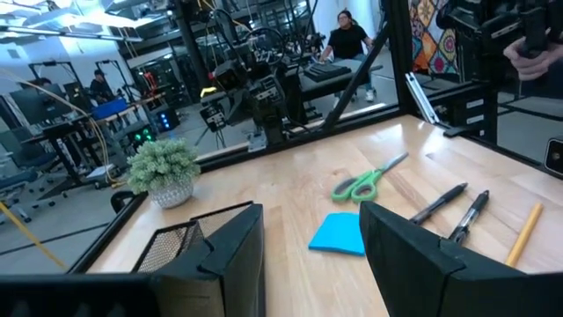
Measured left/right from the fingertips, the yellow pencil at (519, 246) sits 23.0 centimeters right.
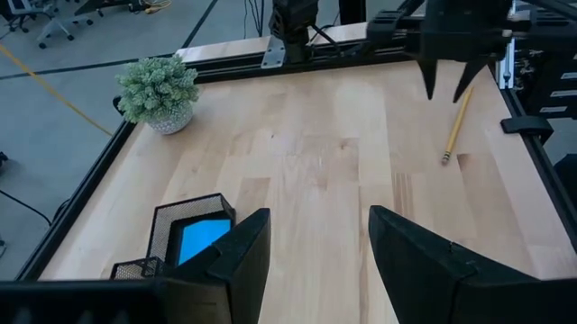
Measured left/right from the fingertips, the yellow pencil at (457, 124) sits 25.1 centimeters right.
